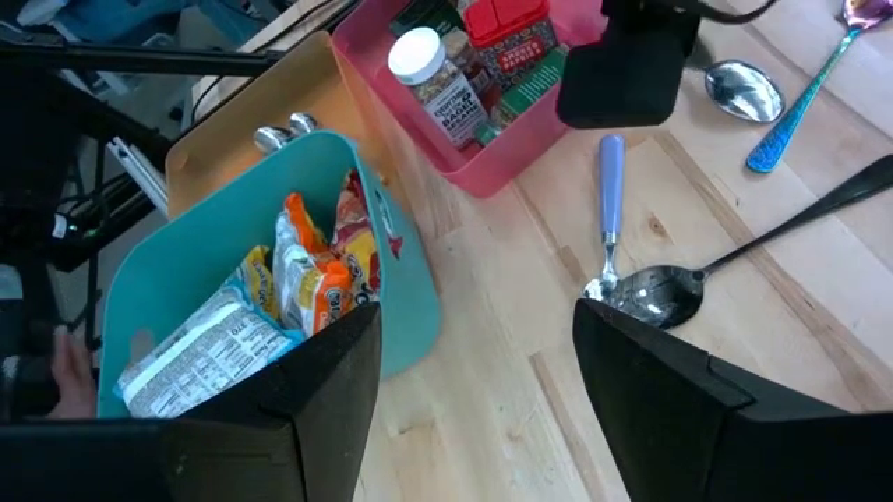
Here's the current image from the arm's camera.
### State whether the food packets at (302, 301) appears left or right of the gripper.
left

### On which side, left or right, of the fingers is the teal bin at (405, 301)?
left

### What's the remaining forward stroke to the food packets at (302, 301), in millimeters?
213 mm

### What distance separates the teal bin at (405, 301) from the camera, in millimeters?
326 mm

